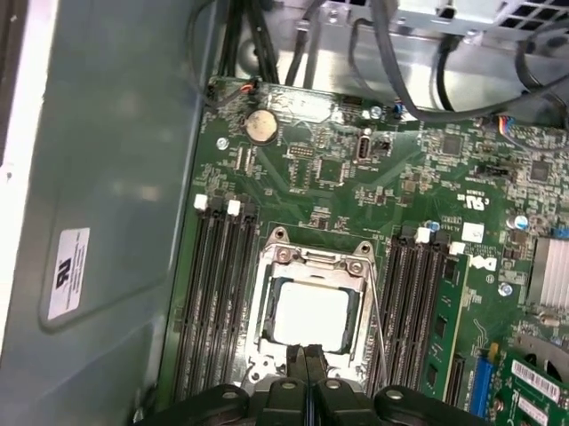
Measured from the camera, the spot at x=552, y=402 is 16.6 cm away.
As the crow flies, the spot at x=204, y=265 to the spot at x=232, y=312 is 3.5 cm.
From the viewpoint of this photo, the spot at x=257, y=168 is 22.9 cm away.
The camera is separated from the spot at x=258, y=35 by 23.8 cm.
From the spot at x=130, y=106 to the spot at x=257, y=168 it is 10.0 cm.
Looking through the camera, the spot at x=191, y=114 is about 21.8 cm away.
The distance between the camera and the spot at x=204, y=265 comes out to 22.9 cm.
